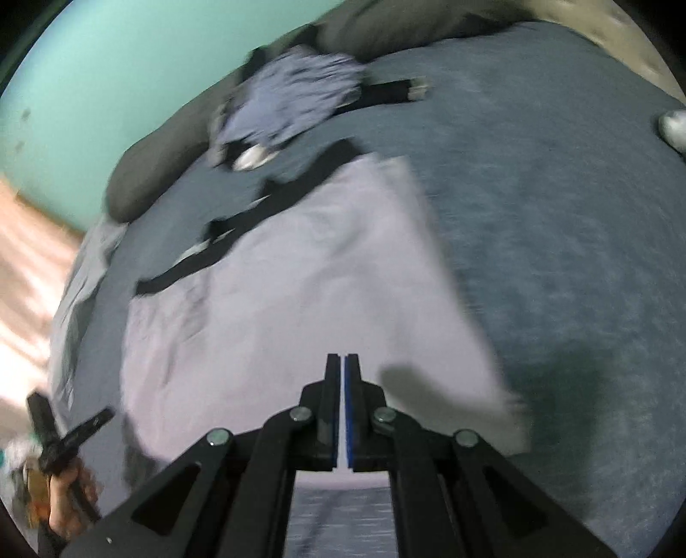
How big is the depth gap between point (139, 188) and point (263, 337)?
About 0.513 metres
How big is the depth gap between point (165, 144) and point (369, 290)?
About 0.465 metres
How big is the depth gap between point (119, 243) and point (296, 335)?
About 0.706 metres
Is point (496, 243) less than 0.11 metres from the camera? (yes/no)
No
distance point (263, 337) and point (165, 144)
About 0.902 metres
